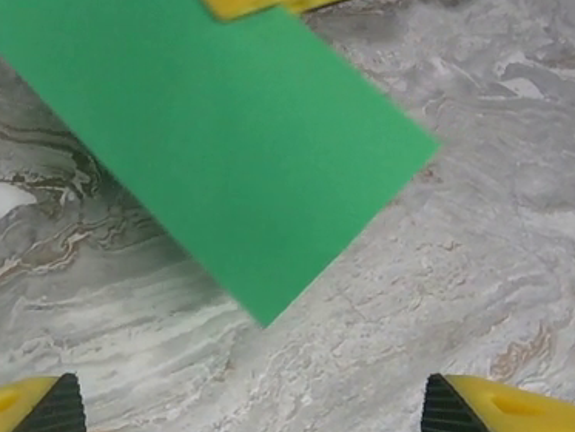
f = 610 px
Is the separation between pixel (174, 54) and the camera under 5.9 inches? No
Depth estimate for pixel (154, 77), please. The camera is 8.7 inches from pixel (154, 77).
Give me the depth of pixel (80, 195). 11.3 inches or so.
